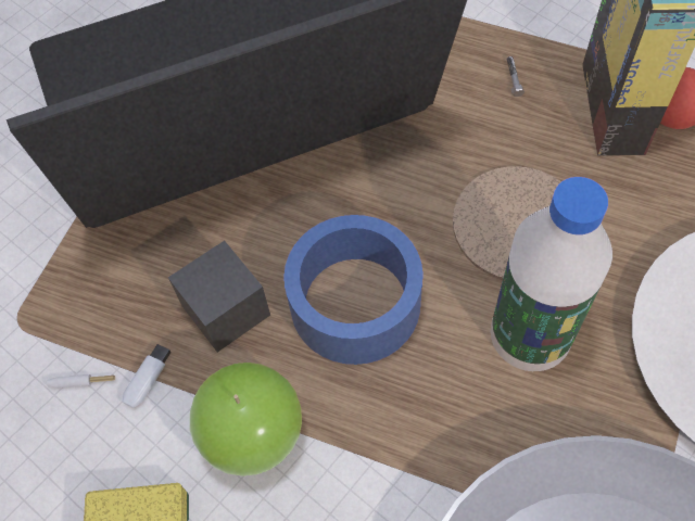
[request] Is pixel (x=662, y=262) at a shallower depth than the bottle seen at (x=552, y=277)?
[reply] No.
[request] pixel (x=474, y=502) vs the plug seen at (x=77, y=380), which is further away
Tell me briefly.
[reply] The plug seen at (x=77, y=380) is more distant.
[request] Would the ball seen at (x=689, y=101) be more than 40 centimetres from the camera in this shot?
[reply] Yes.
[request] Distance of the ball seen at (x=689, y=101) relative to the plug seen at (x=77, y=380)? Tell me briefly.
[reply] approx 51.2 centimetres
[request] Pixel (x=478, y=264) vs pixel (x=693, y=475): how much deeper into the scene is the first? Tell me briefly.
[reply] Around 11.7 centimetres deeper.
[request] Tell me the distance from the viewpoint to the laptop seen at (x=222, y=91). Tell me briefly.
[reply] About 56.2 centimetres.
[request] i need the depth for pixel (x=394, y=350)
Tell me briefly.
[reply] Estimated at 63.0 centimetres.
